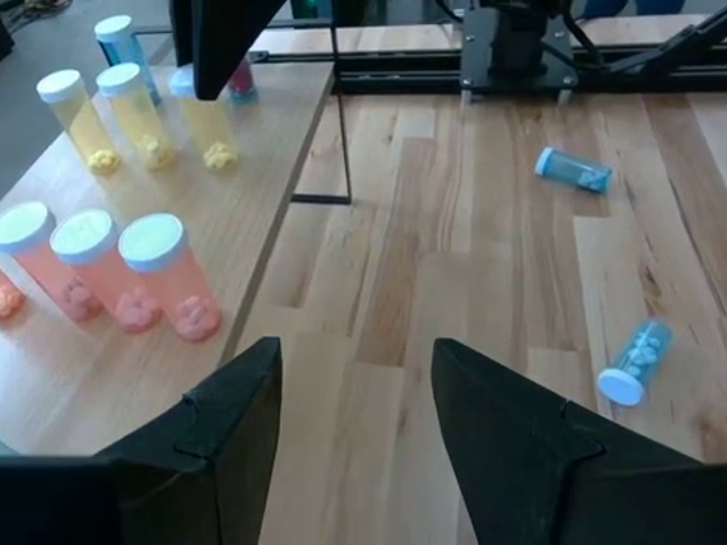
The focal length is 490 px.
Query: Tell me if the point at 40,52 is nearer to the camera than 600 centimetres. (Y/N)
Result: Y
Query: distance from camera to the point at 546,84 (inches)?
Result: 22.1 inches
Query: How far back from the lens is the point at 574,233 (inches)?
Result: 17.6 inches
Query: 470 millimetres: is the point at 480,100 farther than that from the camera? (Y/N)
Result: Y
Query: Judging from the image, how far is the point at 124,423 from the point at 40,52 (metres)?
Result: 3.549 metres
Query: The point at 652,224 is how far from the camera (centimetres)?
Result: 44.6 centimetres
